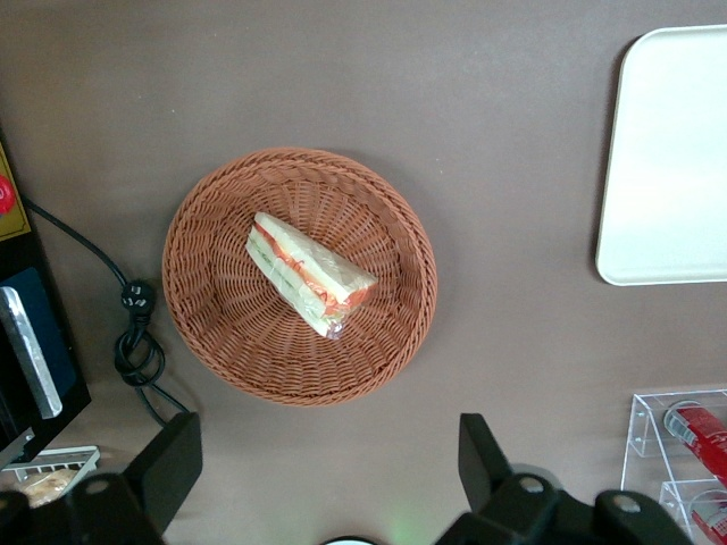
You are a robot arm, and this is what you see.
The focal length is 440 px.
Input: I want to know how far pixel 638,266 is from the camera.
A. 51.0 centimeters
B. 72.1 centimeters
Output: A.
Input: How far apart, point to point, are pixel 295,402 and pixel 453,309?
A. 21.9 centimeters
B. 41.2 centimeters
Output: A.
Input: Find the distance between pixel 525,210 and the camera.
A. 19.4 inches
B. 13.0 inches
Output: A.
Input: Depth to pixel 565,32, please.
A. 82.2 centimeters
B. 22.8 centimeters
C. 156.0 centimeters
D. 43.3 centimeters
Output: D.
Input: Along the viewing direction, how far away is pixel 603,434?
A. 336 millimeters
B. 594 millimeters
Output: B.
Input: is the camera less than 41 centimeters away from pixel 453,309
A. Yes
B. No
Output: B.
